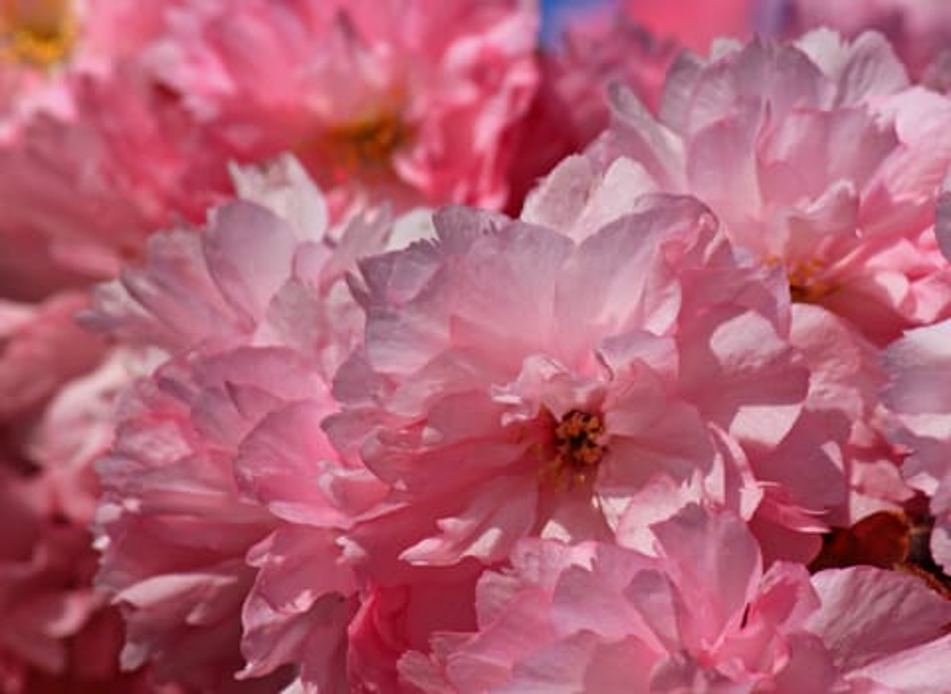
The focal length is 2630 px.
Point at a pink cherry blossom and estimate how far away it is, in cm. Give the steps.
Location: (559, 381)
Endpoints: (333, 441), (785, 318)
Size in pixels = √((785 - 333)² + (441 - 318)²) = 468 px
Physical size ≈ 4.6 cm
Distance from the camera = focal length × physical size / size in pixels = 2630 × 4.6 / 468 = 25.9 cm
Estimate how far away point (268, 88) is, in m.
0.356
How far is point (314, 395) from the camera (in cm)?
27.3
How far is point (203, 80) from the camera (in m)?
0.359
